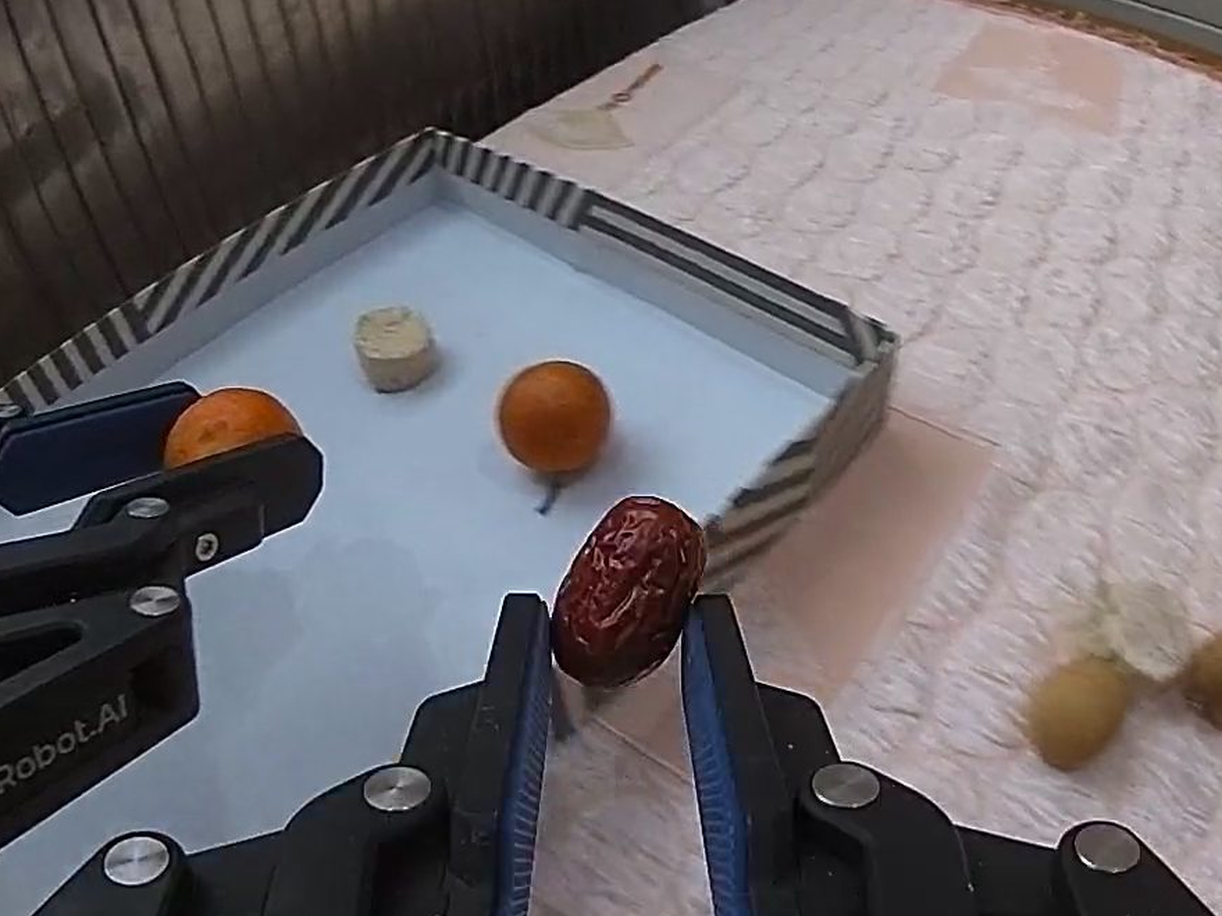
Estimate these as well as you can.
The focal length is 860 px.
**After mirroring the image left-to-right, would the red date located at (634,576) sit to the left or right of the tangerine located at (225,419)?**
left

**Excluding the object nearer the left edge of the view, which one remains, the tangerine located at (225,419) or the red date?**
the red date

**If a level laser beam moves downward across the image from its top, which of the red date or the tangerine located at (225,419) does it cross first?**
the tangerine

**If y coordinates were measured upward from the bottom edge of the photo, which of the red date or the tangerine located at (225,419) would have the larger y?**
the tangerine

